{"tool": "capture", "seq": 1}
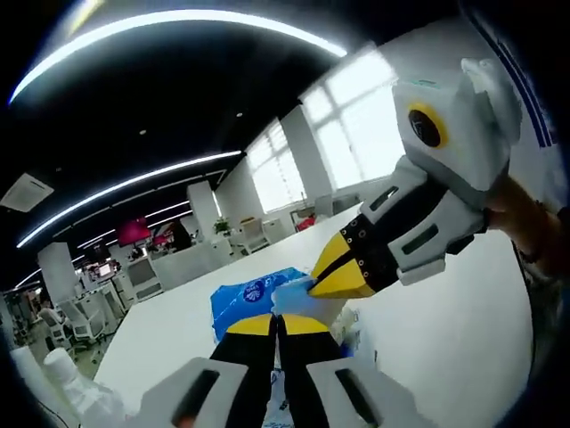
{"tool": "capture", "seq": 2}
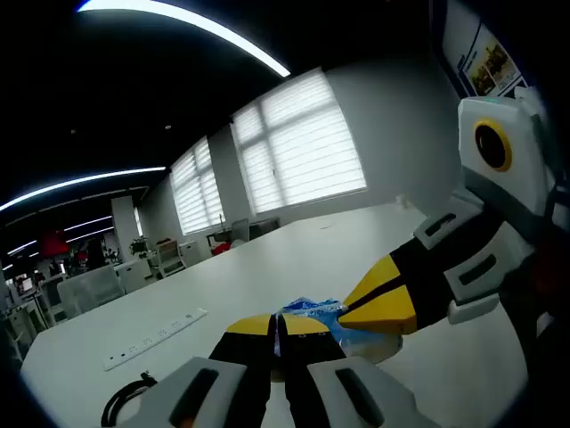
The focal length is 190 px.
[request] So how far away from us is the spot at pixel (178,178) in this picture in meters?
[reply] 3.99 metres
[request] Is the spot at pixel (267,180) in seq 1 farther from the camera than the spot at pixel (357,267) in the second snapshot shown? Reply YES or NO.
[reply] YES
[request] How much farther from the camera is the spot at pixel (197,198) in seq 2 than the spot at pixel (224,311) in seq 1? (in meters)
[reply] 3.56 metres
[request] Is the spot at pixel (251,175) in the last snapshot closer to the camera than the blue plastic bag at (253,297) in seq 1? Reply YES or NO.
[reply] NO
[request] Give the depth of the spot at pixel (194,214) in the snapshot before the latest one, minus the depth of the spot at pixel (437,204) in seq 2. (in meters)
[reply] 3.68 metres
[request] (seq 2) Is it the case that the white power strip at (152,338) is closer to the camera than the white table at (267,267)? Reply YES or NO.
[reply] YES
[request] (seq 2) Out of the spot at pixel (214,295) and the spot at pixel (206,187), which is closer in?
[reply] the spot at pixel (214,295)
